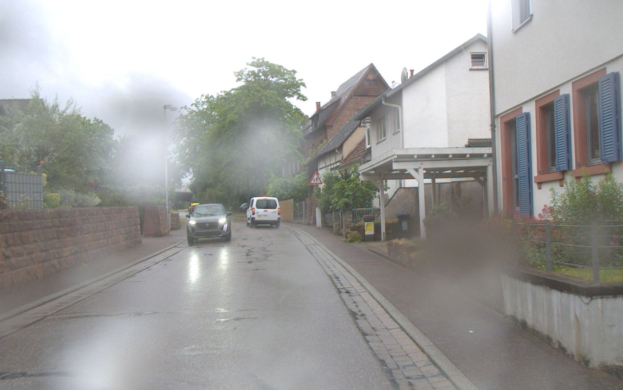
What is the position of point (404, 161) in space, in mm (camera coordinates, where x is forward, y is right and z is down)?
(15783, 2497, -848)

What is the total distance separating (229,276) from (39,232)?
4.41 m

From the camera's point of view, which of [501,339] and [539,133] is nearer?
[501,339]

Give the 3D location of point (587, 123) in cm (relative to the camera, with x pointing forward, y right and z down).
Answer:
(1079, 508, -125)

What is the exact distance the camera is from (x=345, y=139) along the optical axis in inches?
1564

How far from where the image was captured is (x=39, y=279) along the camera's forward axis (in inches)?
489

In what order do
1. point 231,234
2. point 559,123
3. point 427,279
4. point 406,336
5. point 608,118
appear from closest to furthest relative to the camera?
point 406,336, point 608,118, point 427,279, point 559,123, point 231,234

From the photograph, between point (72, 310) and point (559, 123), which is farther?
point (559, 123)

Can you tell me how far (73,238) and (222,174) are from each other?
179ft

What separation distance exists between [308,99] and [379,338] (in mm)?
57125

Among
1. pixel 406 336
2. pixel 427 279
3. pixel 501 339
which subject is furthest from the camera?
pixel 427 279

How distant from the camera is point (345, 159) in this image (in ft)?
130

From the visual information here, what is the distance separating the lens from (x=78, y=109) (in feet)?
61.9

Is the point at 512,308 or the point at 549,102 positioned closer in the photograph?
the point at 512,308

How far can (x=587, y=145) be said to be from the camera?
10.8 m

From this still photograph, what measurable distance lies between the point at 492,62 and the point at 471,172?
24.0 feet

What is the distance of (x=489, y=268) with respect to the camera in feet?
27.2

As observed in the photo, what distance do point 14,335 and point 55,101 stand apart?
12.2 meters

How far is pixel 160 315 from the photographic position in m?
8.17

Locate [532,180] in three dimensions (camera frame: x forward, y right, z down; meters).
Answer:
(12.84, 4.85, -0.30)

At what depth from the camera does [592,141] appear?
10.8 m

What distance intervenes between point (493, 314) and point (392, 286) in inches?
122

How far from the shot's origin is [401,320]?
7.67 m
